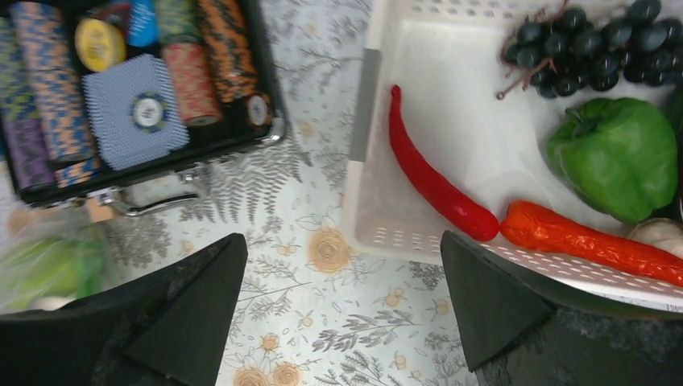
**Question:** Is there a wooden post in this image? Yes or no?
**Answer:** no

**Question:** Locate the chili and estimate the distance from the camera (centimetres).
**Answer:** (435,184), 29.8 centimeters

